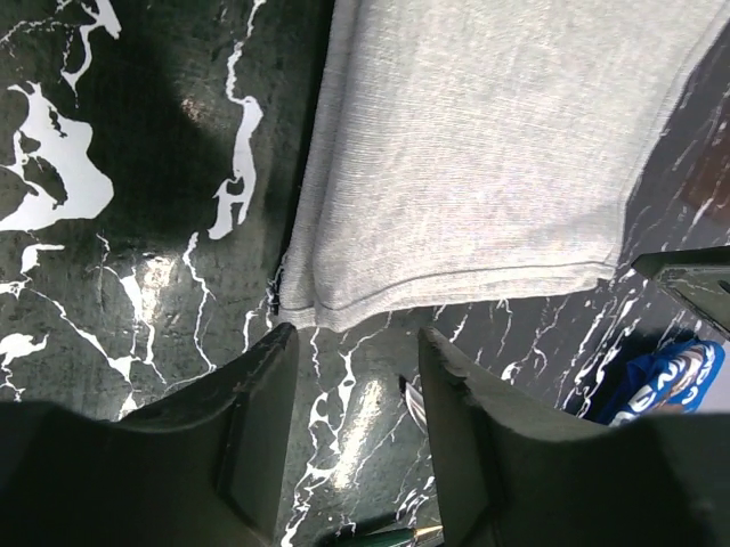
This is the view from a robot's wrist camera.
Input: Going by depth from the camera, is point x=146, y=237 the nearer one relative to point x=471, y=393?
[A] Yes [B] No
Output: [B]
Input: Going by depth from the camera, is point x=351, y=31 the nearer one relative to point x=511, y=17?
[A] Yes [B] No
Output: [A]
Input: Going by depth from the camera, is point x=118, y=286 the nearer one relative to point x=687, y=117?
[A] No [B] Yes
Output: [B]
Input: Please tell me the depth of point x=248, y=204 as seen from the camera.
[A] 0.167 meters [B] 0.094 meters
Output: [A]
